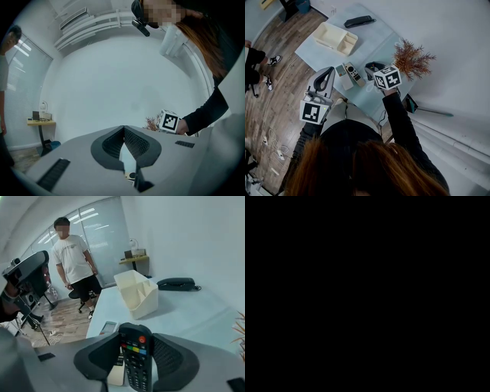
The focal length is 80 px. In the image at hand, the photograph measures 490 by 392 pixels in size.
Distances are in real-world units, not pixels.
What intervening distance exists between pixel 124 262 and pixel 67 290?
212.6 centimetres

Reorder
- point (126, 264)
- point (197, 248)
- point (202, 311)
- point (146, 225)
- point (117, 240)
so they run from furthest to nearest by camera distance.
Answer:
1. point (126, 264)
2. point (117, 240)
3. point (146, 225)
4. point (197, 248)
5. point (202, 311)

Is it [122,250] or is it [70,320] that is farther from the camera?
[122,250]

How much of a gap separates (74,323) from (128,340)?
1.898m

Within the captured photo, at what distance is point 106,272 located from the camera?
89.26 inches

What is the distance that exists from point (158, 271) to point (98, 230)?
1.796m

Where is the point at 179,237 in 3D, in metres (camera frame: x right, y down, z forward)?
(0.400, -0.425, 0.407)

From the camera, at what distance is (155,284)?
246 mm

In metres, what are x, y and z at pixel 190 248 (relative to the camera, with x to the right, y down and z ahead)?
(0.416, -0.294, 0.341)

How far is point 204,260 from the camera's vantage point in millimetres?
266

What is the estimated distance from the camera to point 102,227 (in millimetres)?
1627

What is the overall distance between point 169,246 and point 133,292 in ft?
2.124

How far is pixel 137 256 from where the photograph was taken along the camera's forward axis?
1.593 m

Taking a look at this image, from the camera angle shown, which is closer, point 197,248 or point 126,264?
point 197,248

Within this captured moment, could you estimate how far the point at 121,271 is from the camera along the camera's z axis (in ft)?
7.308

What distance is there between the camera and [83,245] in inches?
40.20

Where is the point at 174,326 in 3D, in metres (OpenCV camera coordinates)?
(0.161, 0.105, 0.206)

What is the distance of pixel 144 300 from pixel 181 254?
0.534 meters

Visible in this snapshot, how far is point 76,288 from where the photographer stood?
45.55 inches

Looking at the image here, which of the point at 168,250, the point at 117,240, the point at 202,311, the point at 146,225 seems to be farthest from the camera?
the point at 117,240

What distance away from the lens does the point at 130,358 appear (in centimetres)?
9.1

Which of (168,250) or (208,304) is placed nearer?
(208,304)

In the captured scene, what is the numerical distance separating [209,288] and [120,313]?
48.1cm
